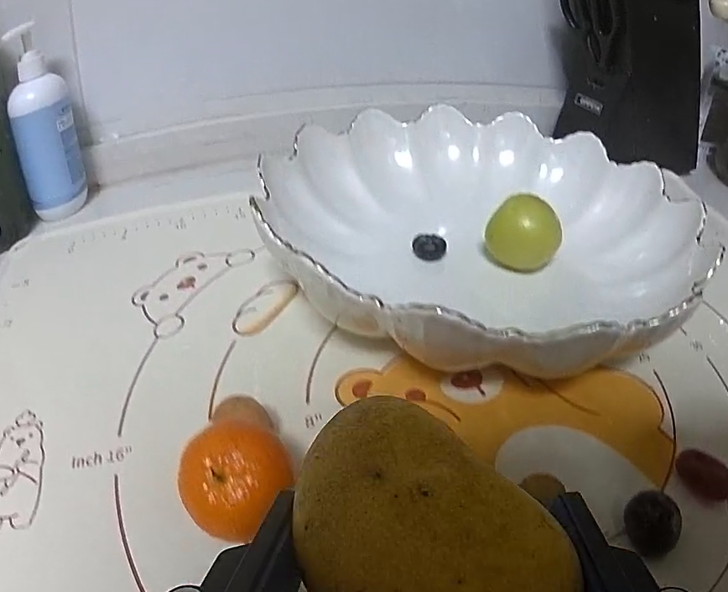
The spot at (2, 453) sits 0.22 meters from the camera.
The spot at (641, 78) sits 0.43 meters from the camera.
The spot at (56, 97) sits 0.37 meters from the camera.
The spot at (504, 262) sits 0.32 meters from the camera.
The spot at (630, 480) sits 0.21 meters from the camera.
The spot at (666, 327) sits 0.21 meters from the camera.
